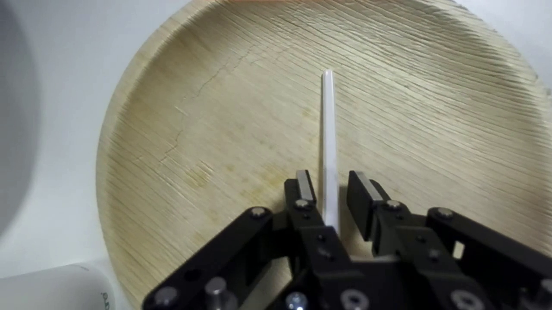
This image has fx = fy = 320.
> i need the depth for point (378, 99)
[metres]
0.189 m
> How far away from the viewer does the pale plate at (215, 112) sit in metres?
0.197 m
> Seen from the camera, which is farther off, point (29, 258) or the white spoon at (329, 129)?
point (29, 258)
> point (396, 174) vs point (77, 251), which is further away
point (77, 251)
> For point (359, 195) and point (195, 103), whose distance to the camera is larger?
point (195, 103)
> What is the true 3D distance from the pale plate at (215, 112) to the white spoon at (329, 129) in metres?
0.071 m
